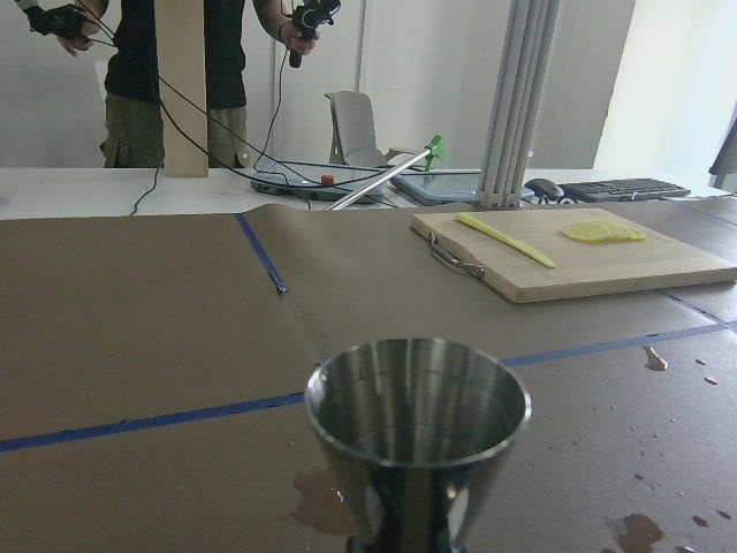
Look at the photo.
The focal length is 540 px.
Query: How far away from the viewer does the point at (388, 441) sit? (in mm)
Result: About 195 millimeters
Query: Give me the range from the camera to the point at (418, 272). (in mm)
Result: About 572 millimeters
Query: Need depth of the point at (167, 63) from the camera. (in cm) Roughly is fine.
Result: About 113 centimeters
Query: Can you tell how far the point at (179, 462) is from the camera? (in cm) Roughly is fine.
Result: About 30 centimeters
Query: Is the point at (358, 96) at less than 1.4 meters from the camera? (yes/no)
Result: No
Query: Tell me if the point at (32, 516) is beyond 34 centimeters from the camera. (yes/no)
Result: No
